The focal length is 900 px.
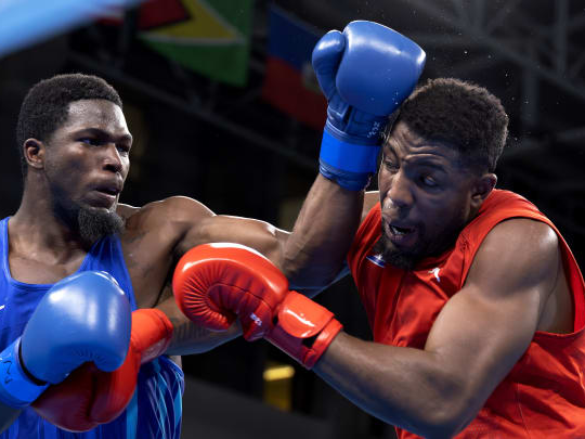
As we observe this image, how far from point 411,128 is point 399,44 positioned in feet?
0.66

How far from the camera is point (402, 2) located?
260 centimetres

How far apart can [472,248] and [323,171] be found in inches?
16.9

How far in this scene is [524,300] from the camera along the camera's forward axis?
1849 millimetres

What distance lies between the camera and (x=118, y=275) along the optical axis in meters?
2.45

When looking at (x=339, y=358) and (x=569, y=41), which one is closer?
(x=339, y=358)

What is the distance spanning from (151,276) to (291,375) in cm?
726

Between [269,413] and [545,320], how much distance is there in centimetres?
606

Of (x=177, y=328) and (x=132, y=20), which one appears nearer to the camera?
(x=177, y=328)

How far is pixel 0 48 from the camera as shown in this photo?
6.74 meters

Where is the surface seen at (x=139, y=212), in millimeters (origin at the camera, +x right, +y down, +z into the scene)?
(-458, -19, 2662)

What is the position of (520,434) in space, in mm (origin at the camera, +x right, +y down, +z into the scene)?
(485, 457, 1932)

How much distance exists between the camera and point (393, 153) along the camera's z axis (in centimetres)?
201

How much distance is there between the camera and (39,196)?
102 inches

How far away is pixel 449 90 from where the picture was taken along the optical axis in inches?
80.0

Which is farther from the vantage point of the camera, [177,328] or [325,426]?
[325,426]

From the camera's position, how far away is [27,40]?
6646 millimetres

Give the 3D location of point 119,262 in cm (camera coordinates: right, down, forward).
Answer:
(-48, 12, 248)

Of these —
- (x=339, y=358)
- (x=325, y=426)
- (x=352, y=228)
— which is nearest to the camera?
(x=339, y=358)

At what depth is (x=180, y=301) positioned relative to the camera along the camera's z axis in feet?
6.42

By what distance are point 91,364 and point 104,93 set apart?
3.13 feet

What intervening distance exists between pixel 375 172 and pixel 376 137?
10cm

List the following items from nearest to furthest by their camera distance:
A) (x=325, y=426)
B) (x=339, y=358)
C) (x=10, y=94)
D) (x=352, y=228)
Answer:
1. (x=339, y=358)
2. (x=352, y=228)
3. (x=10, y=94)
4. (x=325, y=426)
